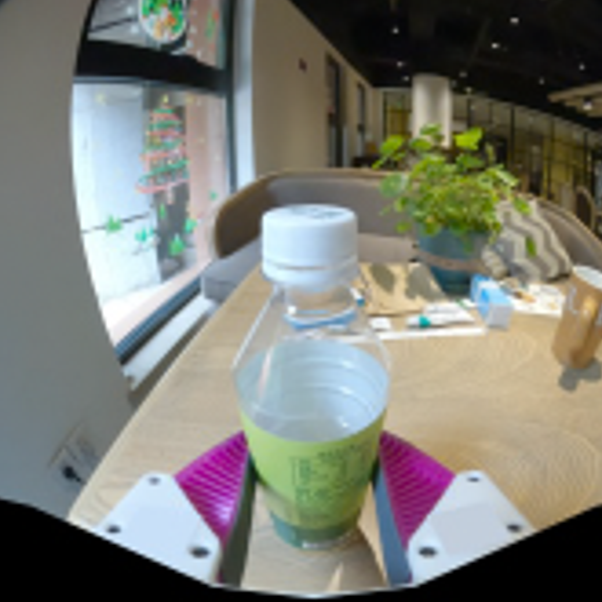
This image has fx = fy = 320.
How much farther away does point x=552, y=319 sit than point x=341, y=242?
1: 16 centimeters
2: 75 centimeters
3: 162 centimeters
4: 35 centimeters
4: 35 centimeters
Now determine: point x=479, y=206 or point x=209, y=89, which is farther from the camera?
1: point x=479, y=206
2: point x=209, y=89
2: point x=209, y=89
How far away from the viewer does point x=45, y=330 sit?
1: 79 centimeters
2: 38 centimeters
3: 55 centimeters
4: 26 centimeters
3: 55 centimeters
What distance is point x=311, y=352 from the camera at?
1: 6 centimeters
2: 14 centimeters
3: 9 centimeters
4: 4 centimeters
3: 9 centimeters
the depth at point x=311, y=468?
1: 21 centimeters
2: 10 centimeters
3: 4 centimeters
2: 10 centimeters
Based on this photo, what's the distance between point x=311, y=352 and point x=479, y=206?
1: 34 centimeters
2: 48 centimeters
2: 48 centimeters
